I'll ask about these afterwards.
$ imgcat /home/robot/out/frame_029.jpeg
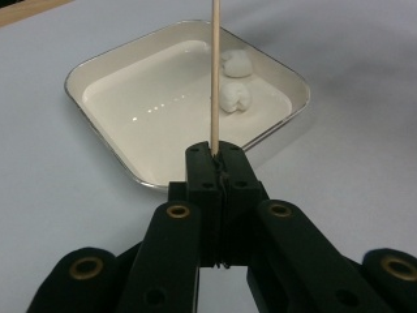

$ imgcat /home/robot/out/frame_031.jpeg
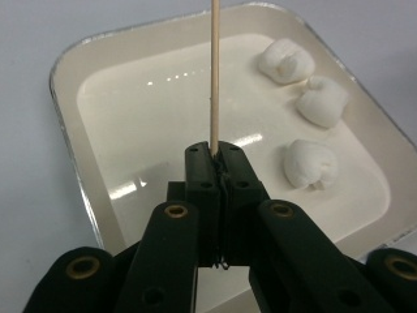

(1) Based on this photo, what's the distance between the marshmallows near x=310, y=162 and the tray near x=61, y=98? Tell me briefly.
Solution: Approximately 12.2 centimetres.
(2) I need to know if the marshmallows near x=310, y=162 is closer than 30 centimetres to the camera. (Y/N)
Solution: Y.
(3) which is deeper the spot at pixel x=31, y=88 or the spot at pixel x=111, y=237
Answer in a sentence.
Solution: My answer is the spot at pixel x=31, y=88.
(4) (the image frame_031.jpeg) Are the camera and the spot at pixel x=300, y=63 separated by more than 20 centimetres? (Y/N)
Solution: N.
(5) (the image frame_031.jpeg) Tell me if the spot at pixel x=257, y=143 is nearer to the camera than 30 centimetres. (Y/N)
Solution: Y.
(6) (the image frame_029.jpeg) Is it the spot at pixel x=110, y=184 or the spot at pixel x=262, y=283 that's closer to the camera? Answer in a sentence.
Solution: The spot at pixel x=262, y=283 is closer to the camera.
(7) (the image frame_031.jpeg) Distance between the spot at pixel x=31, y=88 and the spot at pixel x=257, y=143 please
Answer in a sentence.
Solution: I'd say 12.7 centimetres.
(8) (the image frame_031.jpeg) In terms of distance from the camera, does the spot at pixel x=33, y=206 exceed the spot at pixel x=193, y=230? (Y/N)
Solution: Y.
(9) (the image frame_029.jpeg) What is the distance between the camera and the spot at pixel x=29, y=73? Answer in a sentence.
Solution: Its depth is about 25.1 centimetres.
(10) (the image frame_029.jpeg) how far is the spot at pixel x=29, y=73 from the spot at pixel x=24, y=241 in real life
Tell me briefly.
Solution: ~16.9 centimetres
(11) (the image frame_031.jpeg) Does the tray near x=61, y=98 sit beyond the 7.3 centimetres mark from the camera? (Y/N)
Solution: Y.
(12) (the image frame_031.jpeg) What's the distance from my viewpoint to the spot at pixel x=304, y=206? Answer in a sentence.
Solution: The camera is 14.1 centimetres from the spot at pixel x=304, y=206.
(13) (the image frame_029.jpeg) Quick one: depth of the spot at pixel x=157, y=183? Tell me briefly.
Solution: Around 18.4 centimetres.
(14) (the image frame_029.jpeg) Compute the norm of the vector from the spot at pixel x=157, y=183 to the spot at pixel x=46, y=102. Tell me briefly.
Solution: Estimated: 13.0 centimetres.
